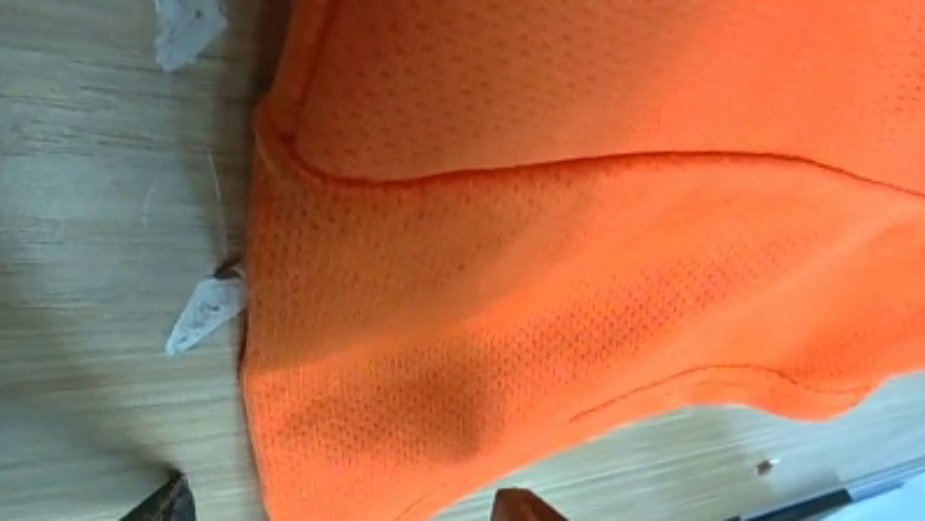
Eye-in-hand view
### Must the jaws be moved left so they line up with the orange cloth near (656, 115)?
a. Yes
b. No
b

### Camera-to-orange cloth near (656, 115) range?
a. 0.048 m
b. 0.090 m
b

